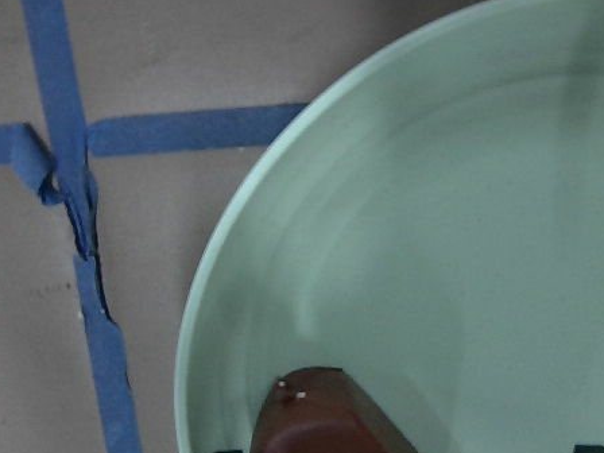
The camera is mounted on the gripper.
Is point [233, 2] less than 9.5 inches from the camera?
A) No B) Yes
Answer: B) Yes
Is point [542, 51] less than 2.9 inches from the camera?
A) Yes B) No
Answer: B) No
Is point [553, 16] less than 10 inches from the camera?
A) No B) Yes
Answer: B) Yes
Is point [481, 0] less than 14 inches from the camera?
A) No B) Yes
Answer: B) Yes
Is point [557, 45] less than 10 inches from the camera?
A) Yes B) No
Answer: A) Yes
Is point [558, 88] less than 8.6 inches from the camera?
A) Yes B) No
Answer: A) Yes
